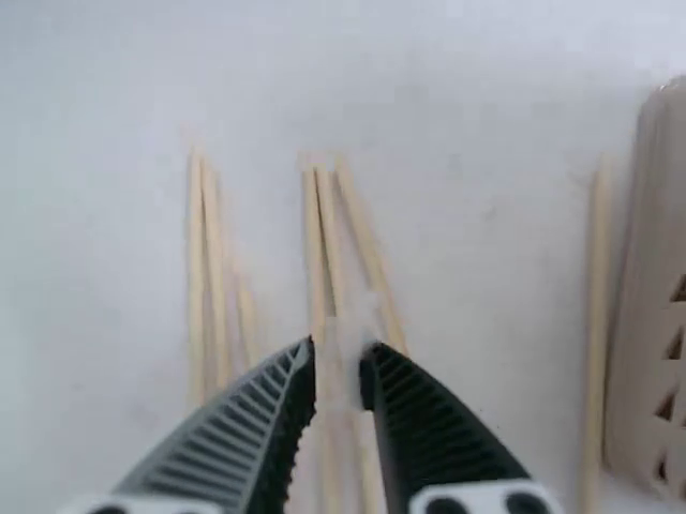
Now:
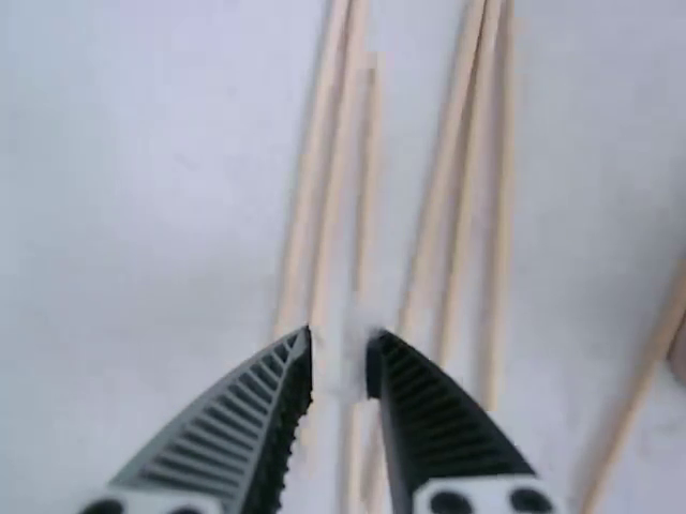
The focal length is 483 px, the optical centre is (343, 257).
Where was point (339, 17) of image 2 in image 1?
[196, 218]
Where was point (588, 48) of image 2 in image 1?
[421, 183]
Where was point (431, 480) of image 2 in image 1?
on the gripper
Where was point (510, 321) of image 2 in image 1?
hidden
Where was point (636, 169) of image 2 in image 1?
[502, 280]
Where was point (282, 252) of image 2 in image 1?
hidden
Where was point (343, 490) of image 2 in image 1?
out of view
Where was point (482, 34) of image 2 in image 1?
[323, 198]
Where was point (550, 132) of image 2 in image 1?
[410, 267]
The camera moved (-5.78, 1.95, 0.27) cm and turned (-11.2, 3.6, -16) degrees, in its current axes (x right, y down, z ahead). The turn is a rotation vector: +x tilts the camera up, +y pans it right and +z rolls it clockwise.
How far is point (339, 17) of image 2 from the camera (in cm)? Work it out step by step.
In image 1: (196, 218)
Lens distortion: small
Without the rotation = (196, 218) rotated by (11.2, -3.6, 16) degrees = (186, 73)
Parallax in x = 186 - 339 = -153 px
Pixels from centre = 186 - 343 = -157 px
Depth = (focal length * move right - pixels from centre * move ahead) / parallax = (483 * (-5.78) - (-157) * 0.27) / (-153) = (-2791.74 - (-42.39)) / (-153) = -2749.35 / (-153) = 18.0 cm
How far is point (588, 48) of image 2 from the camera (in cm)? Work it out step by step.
In image 1: (421, 183)
Lens distortion: small
Without the rotation = (421, 183) rotated by (11.2, -3.6, 16) degrees = (425, 106)
Parallax in x = 425 - 588 = -163 px
Pixels from centre = 425 - 343 = 82 px
Depth = (focal length * move right - pixels from centre * move ahead) / parallax = (483 * (-5.78) - 82 * 0.27) / (-163) = (-2791.74 - 22.14) / (-163) = -2813.88 / (-163) = 17.3 cm
